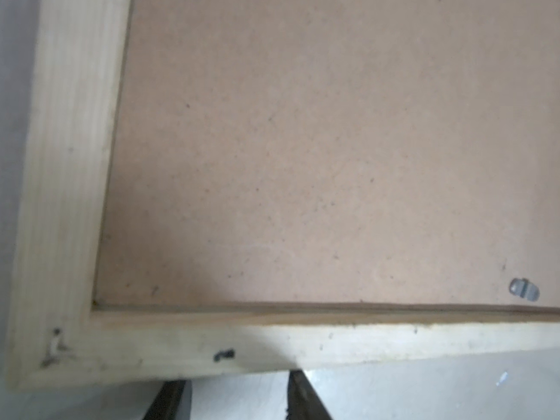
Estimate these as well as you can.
[INFO] the pale wood strip at pixel (89, 147) distance to camera (millimetres): 59
[INFO] true distance the point at (208, 409) to the pale wood strip at pixel (89, 147) (millimetres): 86
[INFO] the point at (208, 409) camera range (millimetres): 93
[INFO] straight-line distance the point at (372, 71) to the point at (72, 38) (millimetres): 90
[INFO] the point at (488, 153) depth value (millimetres): 142
[INFO] the point at (72, 38) camera distance (millimetres): 55
[INFO] proximity winner the point at (113, 66) vs the point at (239, 120): point at (113, 66)
[INFO] dist the point at (130, 194) to the point at (488, 153) (millimetres): 148
